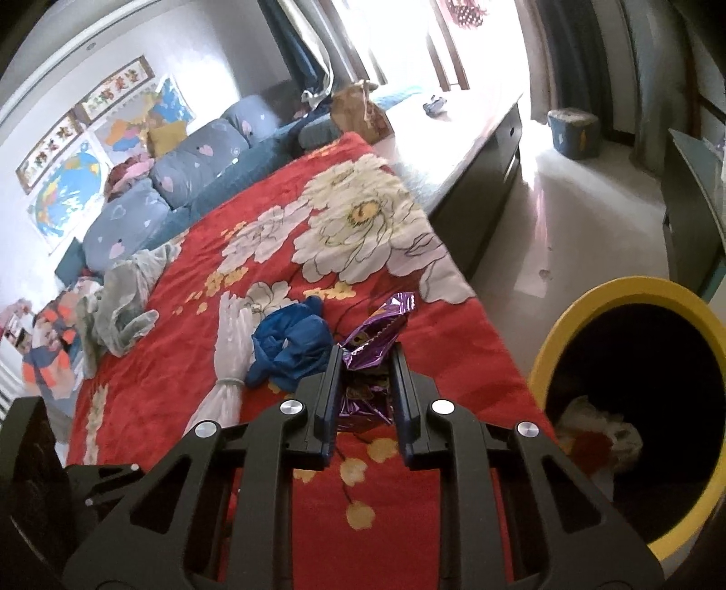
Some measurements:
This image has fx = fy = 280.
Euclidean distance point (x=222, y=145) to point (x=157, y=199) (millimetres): 786
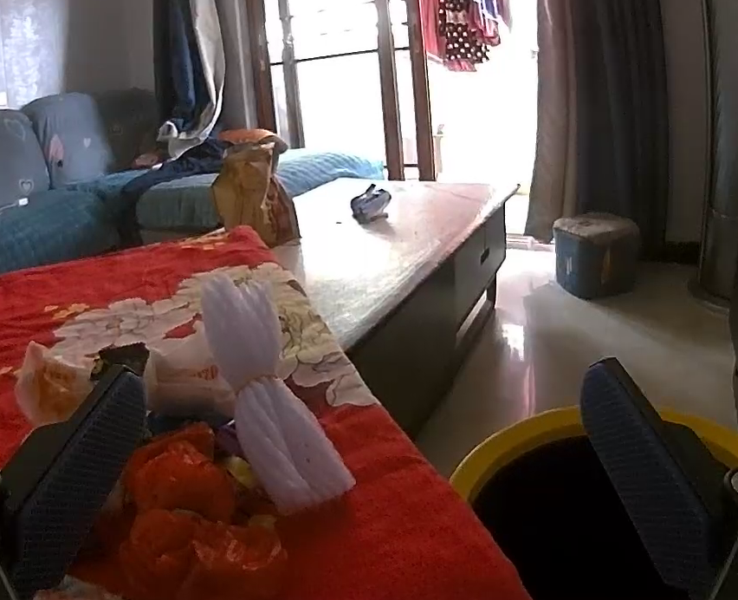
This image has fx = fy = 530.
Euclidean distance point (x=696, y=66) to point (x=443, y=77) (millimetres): 1554
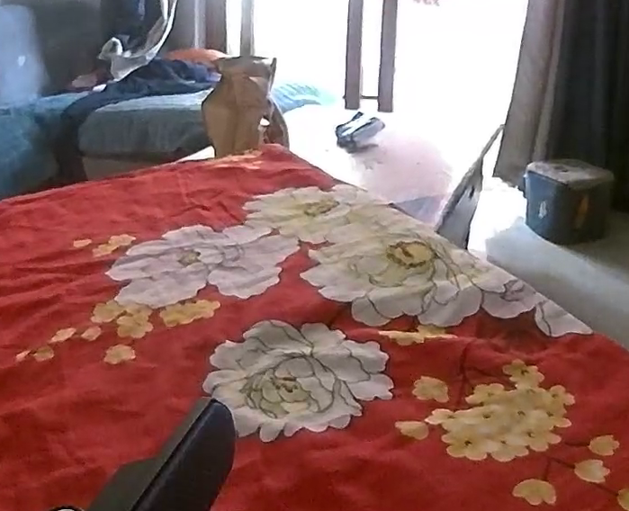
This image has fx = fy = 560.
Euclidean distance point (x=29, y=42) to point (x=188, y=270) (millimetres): 2778
